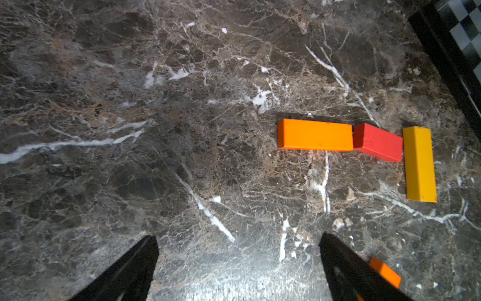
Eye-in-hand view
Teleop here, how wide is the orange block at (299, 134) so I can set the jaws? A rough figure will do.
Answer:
3 cm
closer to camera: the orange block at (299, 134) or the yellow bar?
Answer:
The orange block
